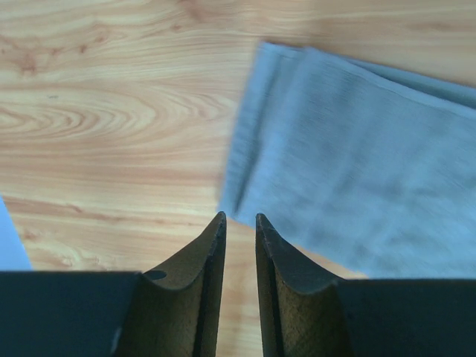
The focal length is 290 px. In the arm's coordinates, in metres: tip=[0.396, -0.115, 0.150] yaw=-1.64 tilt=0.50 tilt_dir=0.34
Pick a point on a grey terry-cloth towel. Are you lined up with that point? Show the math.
Grey terry-cloth towel: at (352, 152)
Where the gripper would land: (270, 152)
Gap right in the image ≈ 0.070 m
Gap up in the image ≈ 0.004 m
Image right, in the arm's axes = (cos(yaw), sin(yaw)) = (cos(-1.64), sin(-1.64)) = (-0.069, -0.998)
Image up, in the arm's axes = (-sin(yaw), cos(yaw)) = (0.998, -0.069)
Move = gap right × image right + gap up × image up = 0.070 × (-0.069, -0.998) + 0.004 × (0.998, -0.069) = (-0.001, -0.070) m
Goal = tip + move = (0.396, -0.115) + (-0.001, -0.070) = (0.395, -0.185) m
Length of the move = √((-0.001)² + (-0.070)²) = 0.070 m
Lined up (within 0.02 m)? 0.070 ≥ 0.02, so no
